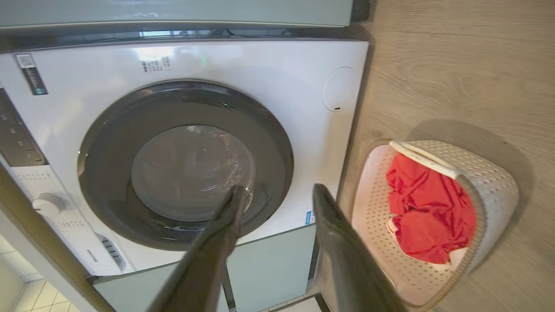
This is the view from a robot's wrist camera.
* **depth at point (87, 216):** 50.0 cm
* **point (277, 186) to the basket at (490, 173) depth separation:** 30.4 cm
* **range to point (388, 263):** 45.8 cm
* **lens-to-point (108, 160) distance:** 43.2 cm
